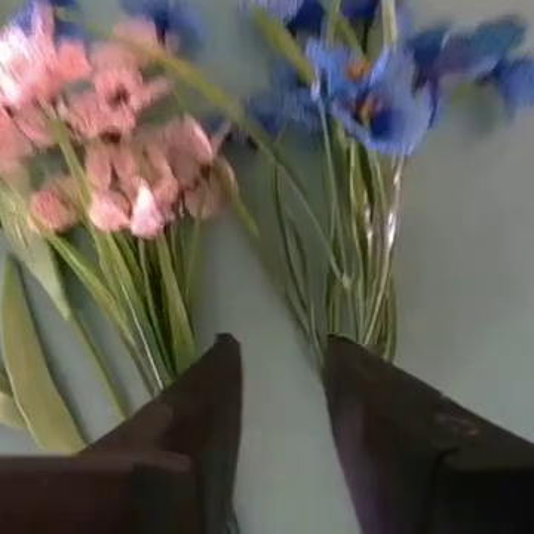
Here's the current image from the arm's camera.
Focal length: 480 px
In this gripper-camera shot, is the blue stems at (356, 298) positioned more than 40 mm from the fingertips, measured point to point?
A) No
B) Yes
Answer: B
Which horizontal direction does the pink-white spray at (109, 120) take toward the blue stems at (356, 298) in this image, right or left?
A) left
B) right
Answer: B
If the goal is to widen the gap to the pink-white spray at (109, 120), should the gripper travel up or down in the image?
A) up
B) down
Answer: B
